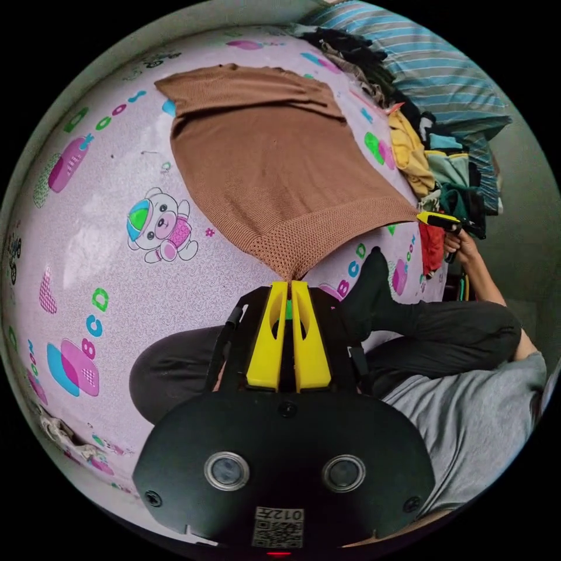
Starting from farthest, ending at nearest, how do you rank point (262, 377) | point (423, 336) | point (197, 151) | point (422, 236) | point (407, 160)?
1. point (422, 236)
2. point (407, 160)
3. point (423, 336)
4. point (197, 151)
5. point (262, 377)

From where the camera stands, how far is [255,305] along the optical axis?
0.10 m

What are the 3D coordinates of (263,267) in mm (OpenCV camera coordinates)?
(-38, -36, 319)

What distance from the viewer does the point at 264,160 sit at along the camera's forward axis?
0.905 feet

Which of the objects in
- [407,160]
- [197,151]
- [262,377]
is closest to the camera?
[262,377]

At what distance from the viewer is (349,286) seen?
1.399 feet

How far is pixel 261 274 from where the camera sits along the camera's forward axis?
12.57 inches

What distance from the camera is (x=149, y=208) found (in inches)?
8.27

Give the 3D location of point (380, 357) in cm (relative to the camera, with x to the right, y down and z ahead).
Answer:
(25.5, 18.6, 36.1)

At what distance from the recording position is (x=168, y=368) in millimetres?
141

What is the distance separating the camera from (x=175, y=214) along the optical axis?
234mm

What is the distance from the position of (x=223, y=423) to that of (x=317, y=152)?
48.0 centimetres

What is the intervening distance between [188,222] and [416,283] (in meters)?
0.97

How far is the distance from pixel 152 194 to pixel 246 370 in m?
0.32

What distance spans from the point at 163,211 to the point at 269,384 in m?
0.31

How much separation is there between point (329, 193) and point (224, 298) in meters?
0.32

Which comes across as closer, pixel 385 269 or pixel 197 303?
pixel 197 303

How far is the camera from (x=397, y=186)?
51.4cm

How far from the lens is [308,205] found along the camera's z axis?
0.32m

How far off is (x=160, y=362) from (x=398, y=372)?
44.9cm

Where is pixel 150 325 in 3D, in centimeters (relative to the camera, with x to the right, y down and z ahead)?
(-24.5, 7.3, 24.1)

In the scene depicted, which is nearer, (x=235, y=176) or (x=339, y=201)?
(x=235, y=176)
